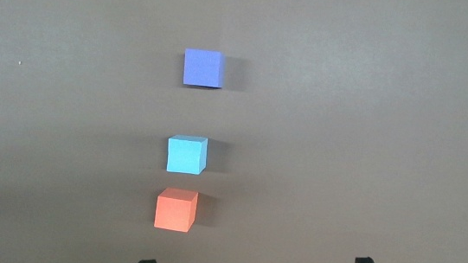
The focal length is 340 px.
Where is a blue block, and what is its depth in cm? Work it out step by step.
Pixel: (187, 151)
Opposite edges: (167, 152), (206, 156)
Size in the image = sqrt((206 - 167)^2 + (156 - 152)^2) = 39 px
Real size: about 6.9 cm
Depth = focal length * real size / size in the image = 340 * 6.9 / 39 = 60.2 cm
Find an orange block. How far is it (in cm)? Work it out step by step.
Pixel: (176, 209)
Opposite edges: (173, 229), (179, 189)
Size in the image = sqrt((179 - 173)^2 + (229 - 189)^2) = 40 px
Real size: about 7.4 cm
Depth = focal length * real size / size in the image = 340 * 7.4 / 40 = 62.9 cm
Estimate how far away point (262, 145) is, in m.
0.652
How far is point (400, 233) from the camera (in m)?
0.685
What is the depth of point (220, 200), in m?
0.668
